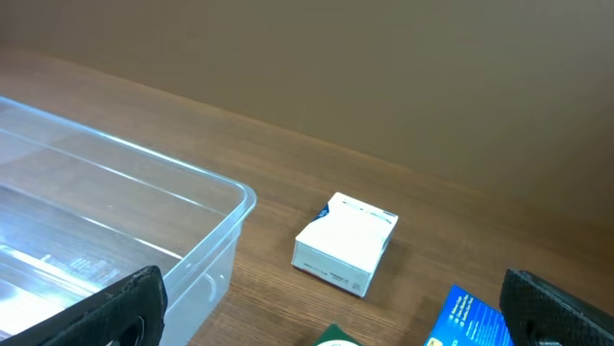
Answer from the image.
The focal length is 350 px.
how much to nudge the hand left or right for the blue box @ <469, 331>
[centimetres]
right 10.4 cm
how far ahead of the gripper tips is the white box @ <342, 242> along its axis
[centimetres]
20.7 cm
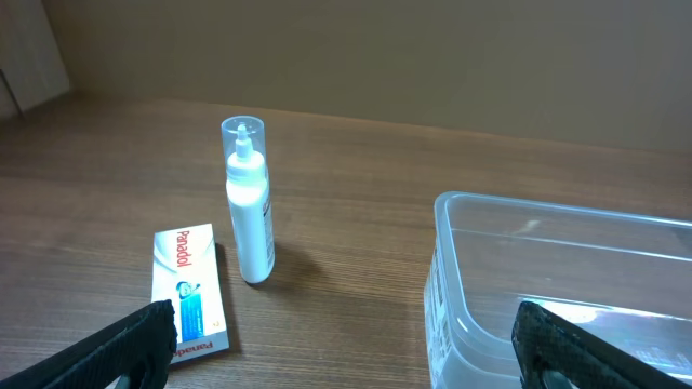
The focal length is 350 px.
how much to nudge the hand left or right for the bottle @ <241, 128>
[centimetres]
left 7.2 cm
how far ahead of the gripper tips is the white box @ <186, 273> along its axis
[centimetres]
15.1 cm
